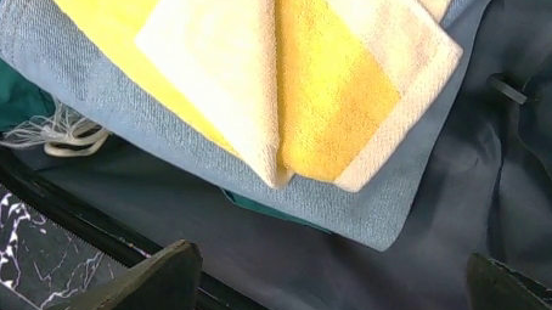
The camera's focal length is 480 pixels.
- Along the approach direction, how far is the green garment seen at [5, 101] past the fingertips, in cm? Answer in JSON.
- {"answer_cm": 15.2}
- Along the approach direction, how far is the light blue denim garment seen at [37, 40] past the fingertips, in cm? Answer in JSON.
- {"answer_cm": 14.4}
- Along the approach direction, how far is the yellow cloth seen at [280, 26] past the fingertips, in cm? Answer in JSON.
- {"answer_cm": 13.5}
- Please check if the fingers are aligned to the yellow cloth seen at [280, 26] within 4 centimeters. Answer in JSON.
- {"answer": true}
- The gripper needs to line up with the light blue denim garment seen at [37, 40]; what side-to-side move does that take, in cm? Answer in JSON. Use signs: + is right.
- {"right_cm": -15.4}
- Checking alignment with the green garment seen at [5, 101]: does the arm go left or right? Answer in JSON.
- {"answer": "left"}
